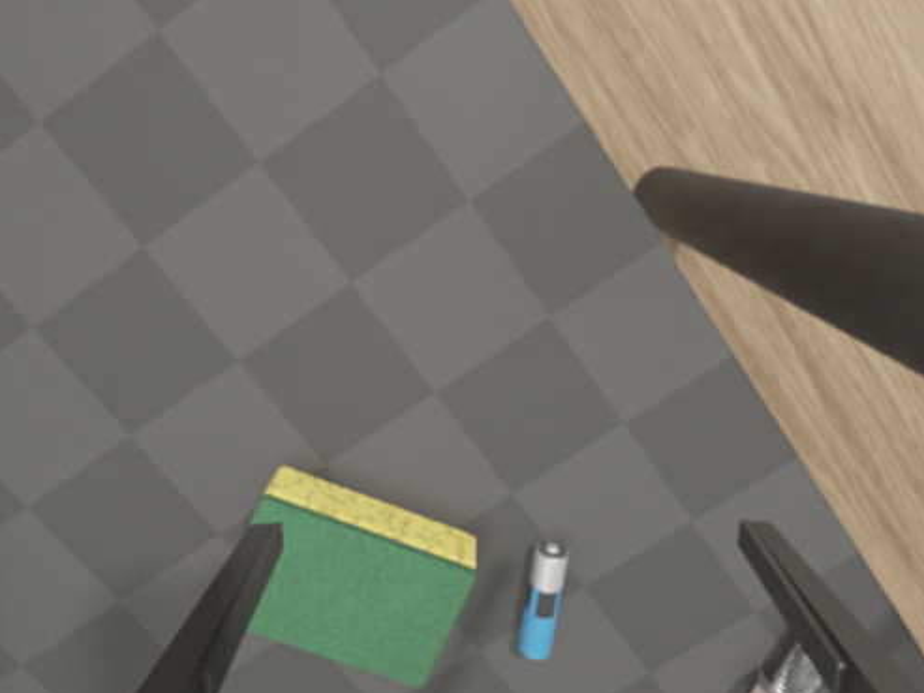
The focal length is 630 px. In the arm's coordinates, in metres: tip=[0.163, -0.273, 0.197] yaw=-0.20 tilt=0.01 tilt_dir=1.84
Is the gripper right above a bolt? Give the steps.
Bolt: pixel (784, 688)
Spot straight below the gripper: (497, 355)
Gap right in the image ≈ 0.130 m
Gap up in the image ≈ -0.148 m
Image right, in the arm's axes = (cos(yaw), sin(yaw)) = (cos(-0.20), sin(-0.20)) = (0.980, -0.199)
Image up, in the arm's axes = (-sin(yaw), cos(yaw)) = (0.199, 0.980)
Move = gap right × image right + gap up × image up = 0.130 × (0.980, -0.199) + (-0.148) × (0.199, 0.980) = (0.098, -0.171) m
New position = tip + move = (0.163, -0.273) + (0.098, -0.171) = (0.261, -0.444) m
Distance to move = √(0.098² + (-0.171)²) = 0.197 m
Lined up (within 0.02 m)? 0.197 ≥ 0.02, so no
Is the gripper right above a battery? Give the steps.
Battery: pixel (543, 598)
Spot straight below the gripper: (497, 355)
Gap right in the image ≈ 0.022 m
Gap up in the image ≈ -0.104 m
Image right, in the arm's axes = (cos(yaw), sin(yaw)) = (cos(-0.20), sin(-0.20)) = (0.980, -0.199)
Image up, in the arm's axes = (-sin(yaw), cos(yaw)) = (0.199, 0.980)
Move = gap right × image right + gap up × image up = 0.022 × (0.980, -0.199) + (-0.104) × (0.199, 0.980) = (0.001, -0.106) m
New position = tip + move = (0.163, -0.273) + (0.001, -0.106) = (0.164, -0.379) m
Distance to move = √(0.001² + (-0.106)²) = 0.106 m
Lined up (within 0.02 m)? 0.106 ≥ 0.02, so no
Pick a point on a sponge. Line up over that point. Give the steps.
Sponge: pixel (361, 579)
Spot straight below the gripper: (497, 355)
Gap right in the image ≈ -0.052 m
Gap up in the image ≈ -0.084 m
Image right, in the arm's axes = (cos(yaw), sin(yaw)) = (cos(-0.20), sin(-0.20)) = (0.980, -0.199)
Image up, in the arm's axes = (-sin(yaw), cos(yaw)) = (0.199, 0.980)
Move = gap right × image right + gap up × image up = -0.052 × (0.980, -0.199) + (-0.084) × (0.199, 0.980) = (-0.068, -0.072) m
New position = tip + move = (0.163, -0.273) + (-0.068, -0.072) = (0.095, -0.345) m
Distance to move = √((-0.068)² + (-0.072)²) = 0.099 m
Lined up before the move (within 0.02 m)? 0.099 ≥ 0.02, so no
